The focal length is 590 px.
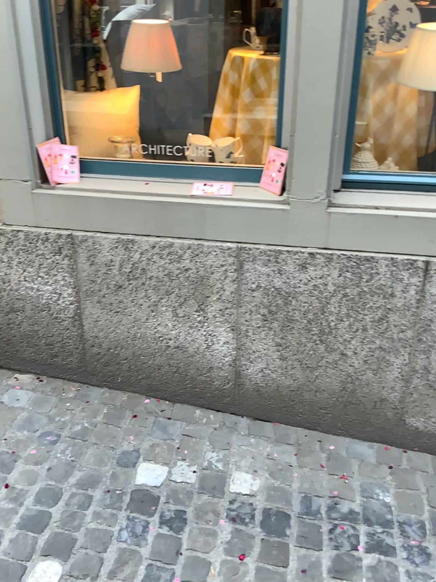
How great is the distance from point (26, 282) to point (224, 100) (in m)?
1.09

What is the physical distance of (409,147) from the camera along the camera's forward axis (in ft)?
7.52

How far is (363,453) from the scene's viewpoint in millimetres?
2212

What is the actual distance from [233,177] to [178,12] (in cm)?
173

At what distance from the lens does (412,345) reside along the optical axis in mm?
2065

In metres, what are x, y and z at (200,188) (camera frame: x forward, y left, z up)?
(2.04, 0.06, 0.36)

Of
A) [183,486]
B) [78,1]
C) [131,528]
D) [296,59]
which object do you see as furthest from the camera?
[78,1]

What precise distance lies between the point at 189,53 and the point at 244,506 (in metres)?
2.58

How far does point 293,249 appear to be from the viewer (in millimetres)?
2006

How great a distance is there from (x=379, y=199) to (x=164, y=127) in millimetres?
2090

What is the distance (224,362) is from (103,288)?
54 cm

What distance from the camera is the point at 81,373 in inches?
94.5

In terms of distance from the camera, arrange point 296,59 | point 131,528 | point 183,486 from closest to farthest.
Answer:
1. point 296,59
2. point 131,528
3. point 183,486

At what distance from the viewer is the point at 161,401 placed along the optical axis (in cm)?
237

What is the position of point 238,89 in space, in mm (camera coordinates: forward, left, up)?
(2305, -83, 803)

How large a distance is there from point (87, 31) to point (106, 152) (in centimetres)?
48

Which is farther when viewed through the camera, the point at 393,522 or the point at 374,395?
the point at 374,395

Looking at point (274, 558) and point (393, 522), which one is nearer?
point (274, 558)

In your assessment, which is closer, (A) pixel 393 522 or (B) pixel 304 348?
(A) pixel 393 522

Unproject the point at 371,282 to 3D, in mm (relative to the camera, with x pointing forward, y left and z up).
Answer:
(2000, -520, 29)

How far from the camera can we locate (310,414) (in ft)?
7.47

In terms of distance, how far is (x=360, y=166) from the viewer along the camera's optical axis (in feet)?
7.10

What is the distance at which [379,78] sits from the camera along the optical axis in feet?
6.87
